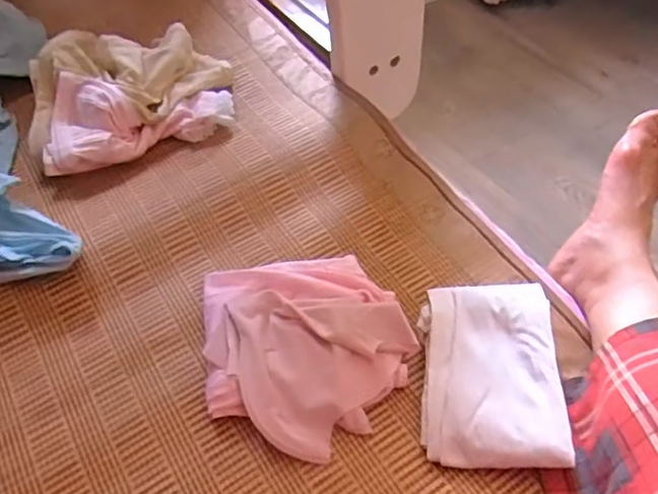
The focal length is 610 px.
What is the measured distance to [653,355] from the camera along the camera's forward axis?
45.8cm

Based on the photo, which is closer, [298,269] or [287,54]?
[298,269]

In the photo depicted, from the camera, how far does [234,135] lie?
2.216ft

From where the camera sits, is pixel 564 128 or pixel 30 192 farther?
pixel 564 128

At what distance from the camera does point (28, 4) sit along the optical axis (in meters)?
0.836

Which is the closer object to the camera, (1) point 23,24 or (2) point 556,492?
(2) point 556,492

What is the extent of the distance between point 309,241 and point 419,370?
169 millimetres

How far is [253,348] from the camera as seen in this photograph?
49.7 centimetres

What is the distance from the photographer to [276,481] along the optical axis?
1.508 feet

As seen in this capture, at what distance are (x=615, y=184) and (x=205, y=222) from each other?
394 mm

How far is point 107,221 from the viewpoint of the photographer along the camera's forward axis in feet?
1.970

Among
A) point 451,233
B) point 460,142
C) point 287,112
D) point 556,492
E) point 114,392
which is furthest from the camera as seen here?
point 460,142

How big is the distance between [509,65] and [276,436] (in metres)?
1.340

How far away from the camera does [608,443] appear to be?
0.435 meters

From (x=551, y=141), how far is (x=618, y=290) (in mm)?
930

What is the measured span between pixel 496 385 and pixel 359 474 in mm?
124

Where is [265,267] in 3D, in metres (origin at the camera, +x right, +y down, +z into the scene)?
(-0.058, 0.019, 0.561)

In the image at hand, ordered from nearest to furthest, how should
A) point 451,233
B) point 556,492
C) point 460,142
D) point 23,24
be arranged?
point 556,492 < point 451,233 < point 23,24 < point 460,142

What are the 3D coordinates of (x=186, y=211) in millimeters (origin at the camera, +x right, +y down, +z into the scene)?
(-142, -35, 608)

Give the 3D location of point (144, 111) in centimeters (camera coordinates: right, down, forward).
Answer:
(-19.7, -14.5, 65.5)

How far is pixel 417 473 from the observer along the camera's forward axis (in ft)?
1.509

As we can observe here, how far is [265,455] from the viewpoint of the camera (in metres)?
0.472

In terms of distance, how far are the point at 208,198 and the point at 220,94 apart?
15.9cm
